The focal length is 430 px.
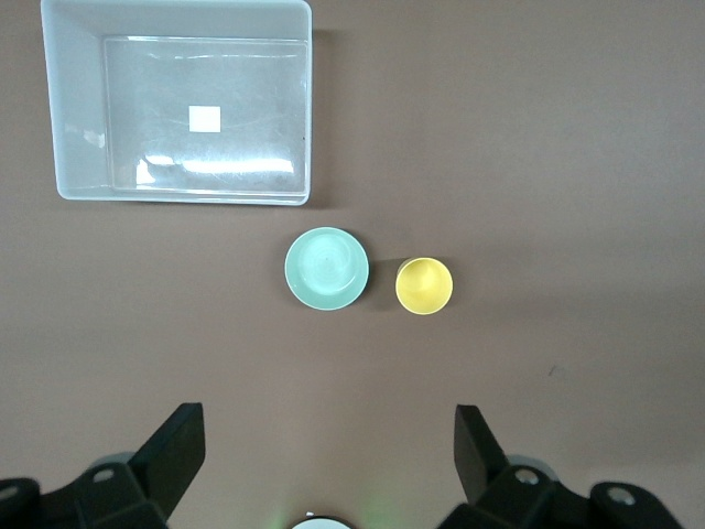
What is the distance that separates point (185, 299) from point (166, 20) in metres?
0.380

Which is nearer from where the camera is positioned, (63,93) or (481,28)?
(63,93)

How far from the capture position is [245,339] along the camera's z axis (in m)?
0.664

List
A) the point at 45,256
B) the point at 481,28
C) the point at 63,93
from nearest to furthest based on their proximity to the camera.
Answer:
the point at 63,93
the point at 481,28
the point at 45,256

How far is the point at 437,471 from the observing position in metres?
0.700

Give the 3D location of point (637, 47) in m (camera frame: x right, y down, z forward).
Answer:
(0.399, -0.314, 0.600)

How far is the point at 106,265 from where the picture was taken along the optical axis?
2.117 ft

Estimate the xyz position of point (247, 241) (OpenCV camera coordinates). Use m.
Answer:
(-0.163, -0.041, 0.641)

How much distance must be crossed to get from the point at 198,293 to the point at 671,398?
2.522 feet

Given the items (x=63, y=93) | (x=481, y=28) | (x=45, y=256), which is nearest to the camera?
(x=63, y=93)

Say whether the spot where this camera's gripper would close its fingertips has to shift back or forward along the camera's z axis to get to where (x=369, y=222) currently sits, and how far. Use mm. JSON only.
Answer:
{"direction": "forward", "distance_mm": 474}

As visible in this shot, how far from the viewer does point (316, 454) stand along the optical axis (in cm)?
69.4

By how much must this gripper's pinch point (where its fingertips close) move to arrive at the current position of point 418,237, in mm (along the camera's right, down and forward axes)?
(103, -110, 478)

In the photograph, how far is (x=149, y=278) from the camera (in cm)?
64.9

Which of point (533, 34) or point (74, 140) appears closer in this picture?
point (74, 140)

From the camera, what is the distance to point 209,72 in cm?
60.3

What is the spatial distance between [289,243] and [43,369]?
0.443m

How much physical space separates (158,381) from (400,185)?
0.487m

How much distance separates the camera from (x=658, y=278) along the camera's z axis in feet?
2.137

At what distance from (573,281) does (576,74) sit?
30.2 cm

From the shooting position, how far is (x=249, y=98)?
60.9 cm

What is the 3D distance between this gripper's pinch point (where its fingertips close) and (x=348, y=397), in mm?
534

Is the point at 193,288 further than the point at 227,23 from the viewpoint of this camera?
Yes

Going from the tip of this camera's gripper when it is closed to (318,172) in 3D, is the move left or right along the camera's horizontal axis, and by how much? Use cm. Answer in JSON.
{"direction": "left", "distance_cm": 4.4}

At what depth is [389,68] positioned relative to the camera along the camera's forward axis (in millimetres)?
603

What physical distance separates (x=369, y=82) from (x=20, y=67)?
0.496 m

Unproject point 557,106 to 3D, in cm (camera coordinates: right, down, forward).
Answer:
(29.2, -23.5, 61.2)
